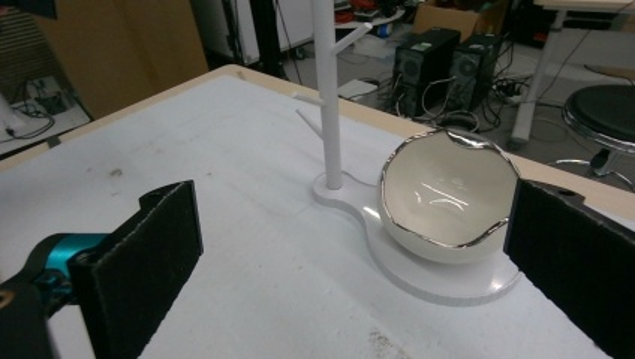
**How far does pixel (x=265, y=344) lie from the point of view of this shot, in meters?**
0.290 meters.

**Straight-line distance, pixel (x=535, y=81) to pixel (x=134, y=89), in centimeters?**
212.3 centimeters.

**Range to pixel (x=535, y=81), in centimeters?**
158.2 centimeters.

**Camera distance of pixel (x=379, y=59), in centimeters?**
245.6 centimeters.

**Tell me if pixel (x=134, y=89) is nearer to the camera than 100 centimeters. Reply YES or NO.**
NO.

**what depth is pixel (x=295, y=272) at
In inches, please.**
13.6 inches.

